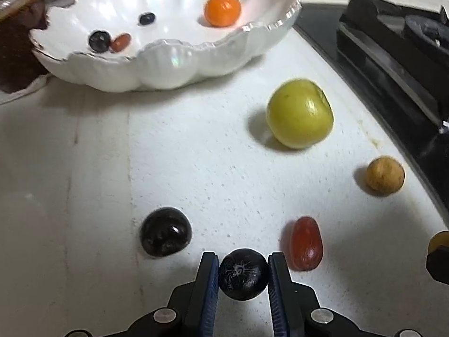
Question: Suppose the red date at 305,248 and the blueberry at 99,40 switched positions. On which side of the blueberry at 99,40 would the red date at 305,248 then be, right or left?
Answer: left

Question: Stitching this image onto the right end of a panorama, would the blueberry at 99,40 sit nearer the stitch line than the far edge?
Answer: yes

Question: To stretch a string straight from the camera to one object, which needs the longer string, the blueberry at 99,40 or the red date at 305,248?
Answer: the blueberry

